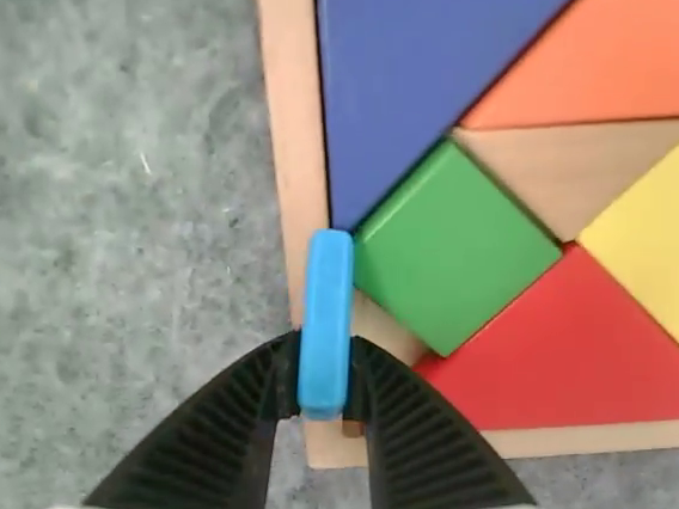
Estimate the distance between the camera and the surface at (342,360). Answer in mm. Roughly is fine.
112
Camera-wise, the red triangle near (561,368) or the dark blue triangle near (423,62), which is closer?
dark blue triangle
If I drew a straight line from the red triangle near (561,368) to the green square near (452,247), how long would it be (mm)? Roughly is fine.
43
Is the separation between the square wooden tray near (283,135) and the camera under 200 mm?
Yes
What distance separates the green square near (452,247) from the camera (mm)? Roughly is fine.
118
